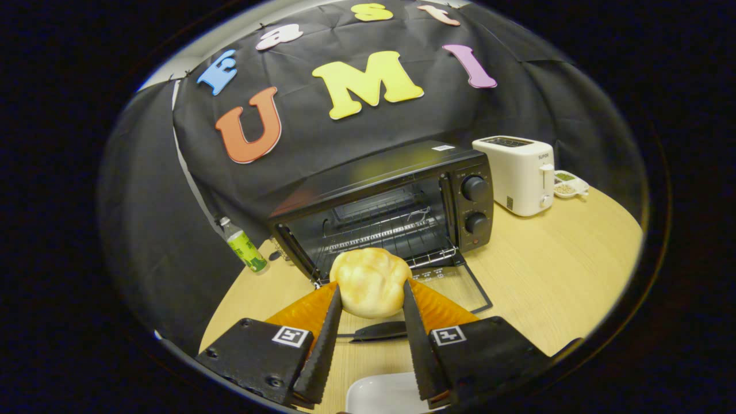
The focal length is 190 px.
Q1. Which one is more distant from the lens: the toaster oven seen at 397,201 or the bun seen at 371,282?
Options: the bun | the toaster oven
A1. the toaster oven

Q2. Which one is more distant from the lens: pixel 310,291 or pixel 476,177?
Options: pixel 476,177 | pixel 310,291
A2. pixel 310,291

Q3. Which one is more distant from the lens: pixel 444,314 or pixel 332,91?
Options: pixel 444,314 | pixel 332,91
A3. pixel 332,91

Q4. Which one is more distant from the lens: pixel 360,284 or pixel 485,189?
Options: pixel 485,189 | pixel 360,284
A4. pixel 485,189

